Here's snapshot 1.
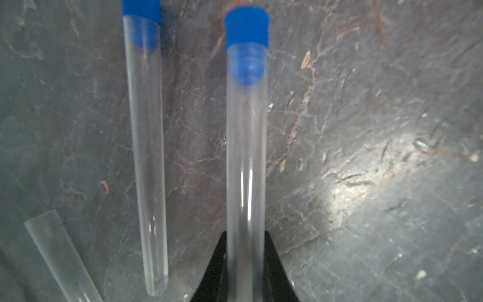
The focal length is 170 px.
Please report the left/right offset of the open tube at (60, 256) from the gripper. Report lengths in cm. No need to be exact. left: 15
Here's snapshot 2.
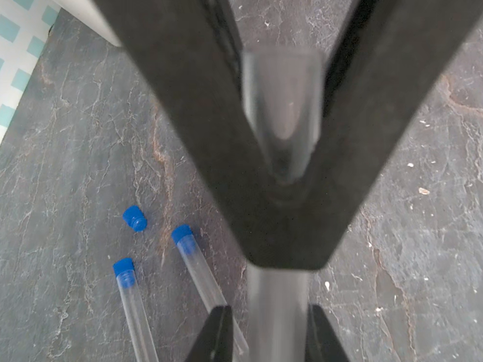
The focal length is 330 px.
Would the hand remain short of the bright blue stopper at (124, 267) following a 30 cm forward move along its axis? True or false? False.
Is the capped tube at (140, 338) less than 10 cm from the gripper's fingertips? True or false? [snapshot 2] False.
